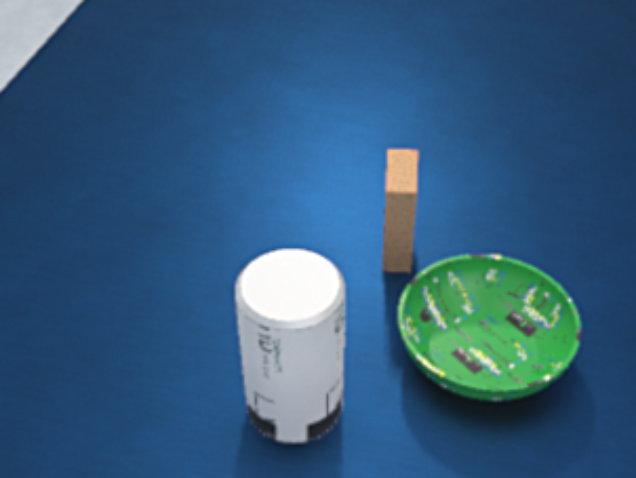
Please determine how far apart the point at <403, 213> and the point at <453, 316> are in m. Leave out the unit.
0.087
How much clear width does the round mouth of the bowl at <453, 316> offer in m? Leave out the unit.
0.123
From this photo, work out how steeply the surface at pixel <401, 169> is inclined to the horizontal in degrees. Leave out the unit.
0
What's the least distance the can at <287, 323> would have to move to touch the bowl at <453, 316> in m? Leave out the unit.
0.048
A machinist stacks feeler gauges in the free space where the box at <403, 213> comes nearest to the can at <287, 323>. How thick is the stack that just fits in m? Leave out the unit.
0.114
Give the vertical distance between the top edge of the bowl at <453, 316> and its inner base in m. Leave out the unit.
0.033
